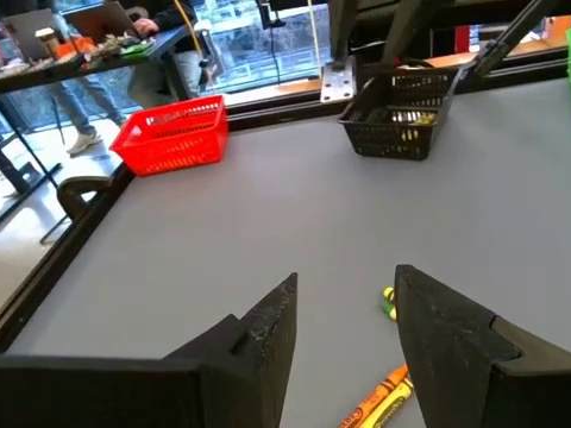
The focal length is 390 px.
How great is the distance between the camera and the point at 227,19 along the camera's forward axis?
9.426 ft

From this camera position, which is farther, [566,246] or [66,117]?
[66,117]

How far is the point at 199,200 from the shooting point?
47.5cm

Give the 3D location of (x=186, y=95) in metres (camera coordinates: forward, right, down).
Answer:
(2.121, -0.537, -0.643)

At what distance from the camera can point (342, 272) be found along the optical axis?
0.329 meters

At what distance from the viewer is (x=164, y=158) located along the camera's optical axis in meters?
0.537

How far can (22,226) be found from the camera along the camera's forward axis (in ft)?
7.576

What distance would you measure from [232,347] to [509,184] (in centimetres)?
38.3

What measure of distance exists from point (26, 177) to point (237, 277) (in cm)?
296.1

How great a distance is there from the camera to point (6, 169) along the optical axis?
8.241 ft

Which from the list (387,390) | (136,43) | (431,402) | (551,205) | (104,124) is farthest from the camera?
(104,124)

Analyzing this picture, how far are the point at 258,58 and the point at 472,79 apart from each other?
8.956ft

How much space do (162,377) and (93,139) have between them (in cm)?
342.3

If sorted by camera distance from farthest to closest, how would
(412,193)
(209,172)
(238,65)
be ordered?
(238,65) > (209,172) > (412,193)

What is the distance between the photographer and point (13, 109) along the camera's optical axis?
3.227 meters

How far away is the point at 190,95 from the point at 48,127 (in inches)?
77.05

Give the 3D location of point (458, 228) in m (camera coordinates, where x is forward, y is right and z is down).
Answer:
(0.336, 0.155, 0.013)

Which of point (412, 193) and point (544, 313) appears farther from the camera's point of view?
point (412, 193)

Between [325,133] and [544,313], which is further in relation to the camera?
[325,133]

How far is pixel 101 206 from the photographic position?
49.8 cm

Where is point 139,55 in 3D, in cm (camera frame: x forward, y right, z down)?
(170.7, -63.4, -69.3)

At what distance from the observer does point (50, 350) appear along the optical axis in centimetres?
33.5

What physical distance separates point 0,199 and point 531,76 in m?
3.099
